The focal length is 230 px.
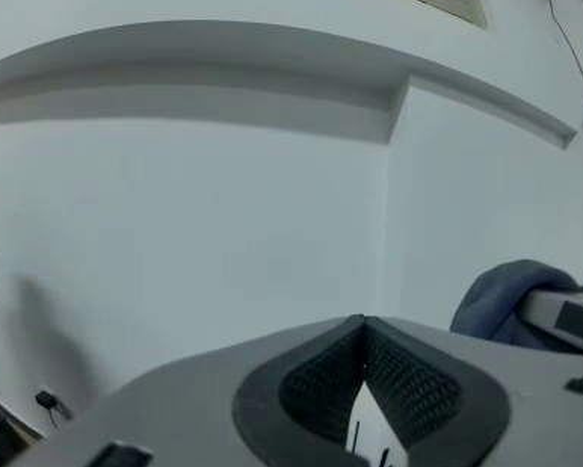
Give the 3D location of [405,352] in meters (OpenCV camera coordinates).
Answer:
(0.039, 0.046, 0.073)

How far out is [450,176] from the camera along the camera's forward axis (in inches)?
16.17

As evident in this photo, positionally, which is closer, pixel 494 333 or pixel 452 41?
pixel 494 333

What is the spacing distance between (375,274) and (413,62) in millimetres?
511

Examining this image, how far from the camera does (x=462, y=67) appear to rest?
0.331 metres

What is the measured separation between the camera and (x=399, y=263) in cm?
43.8

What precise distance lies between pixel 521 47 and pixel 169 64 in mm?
1021

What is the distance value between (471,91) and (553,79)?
0.404m

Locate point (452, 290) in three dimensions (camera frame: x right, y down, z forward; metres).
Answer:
(0.359, 0.146, 0.437)

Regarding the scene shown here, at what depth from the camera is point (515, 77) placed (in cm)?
32.1

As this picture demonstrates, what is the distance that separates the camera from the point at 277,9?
34.1 cm

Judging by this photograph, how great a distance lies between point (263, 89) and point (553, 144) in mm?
912

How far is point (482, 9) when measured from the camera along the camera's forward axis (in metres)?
0.335

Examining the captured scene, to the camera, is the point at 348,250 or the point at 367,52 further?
the point at 348,250

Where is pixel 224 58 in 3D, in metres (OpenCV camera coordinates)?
(-0.189, -0.411, 0.477)

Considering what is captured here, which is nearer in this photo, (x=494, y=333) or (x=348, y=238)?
(x=494, y=333)

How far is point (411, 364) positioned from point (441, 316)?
0.504 m

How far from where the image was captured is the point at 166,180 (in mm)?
543

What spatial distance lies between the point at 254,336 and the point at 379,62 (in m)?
0.702

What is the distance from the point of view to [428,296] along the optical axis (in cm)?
44.2

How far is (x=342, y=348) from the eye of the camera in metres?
0.091
